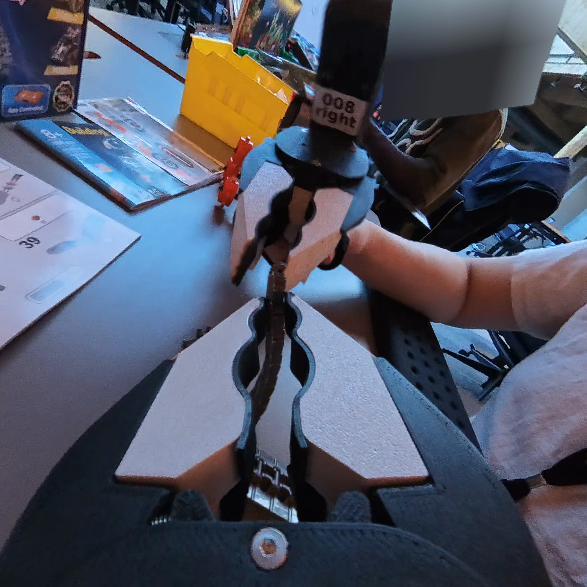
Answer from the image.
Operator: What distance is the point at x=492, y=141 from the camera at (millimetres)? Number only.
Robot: 950
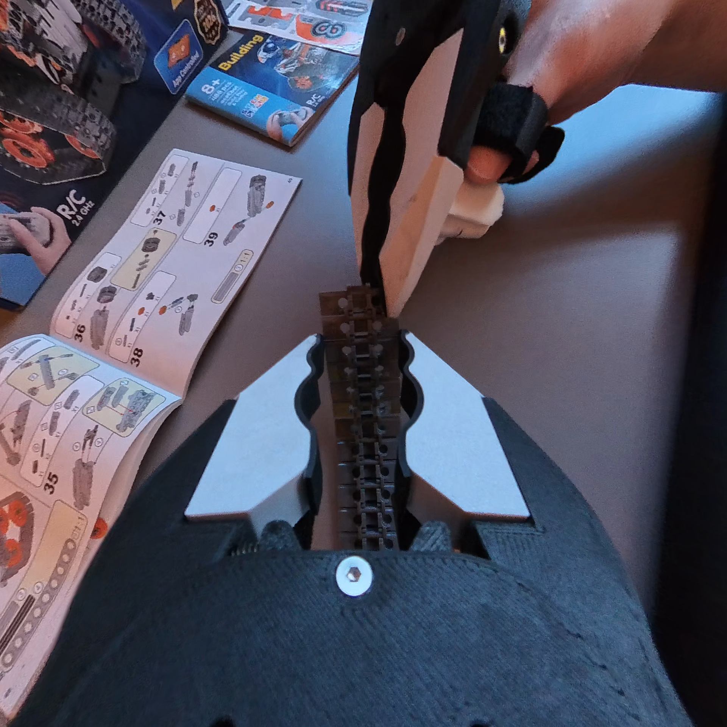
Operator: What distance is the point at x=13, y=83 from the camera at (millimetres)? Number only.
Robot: 186
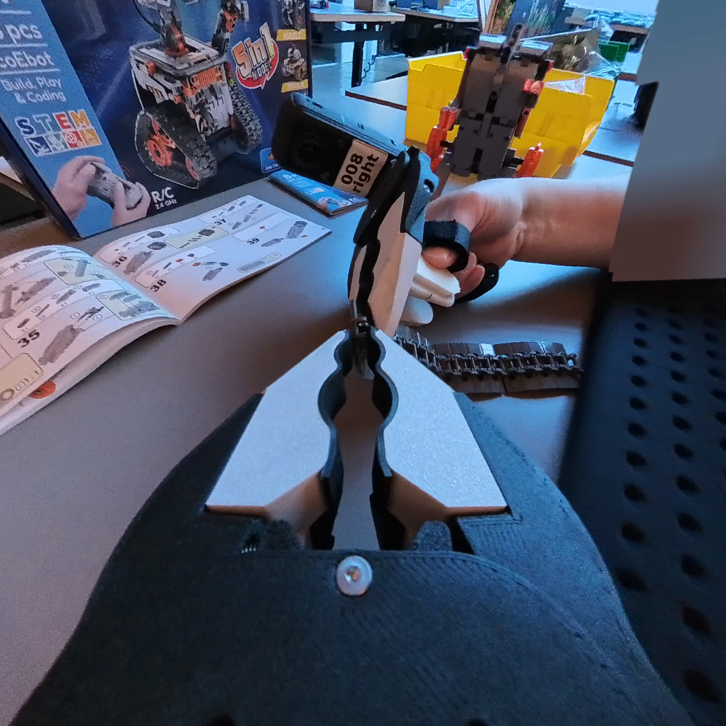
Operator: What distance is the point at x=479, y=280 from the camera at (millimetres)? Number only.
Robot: 229
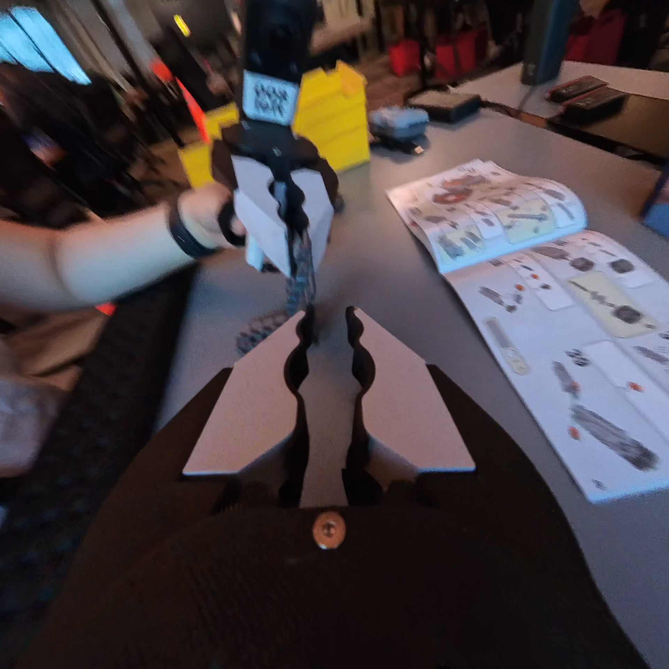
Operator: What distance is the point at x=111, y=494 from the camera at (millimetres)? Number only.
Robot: 59
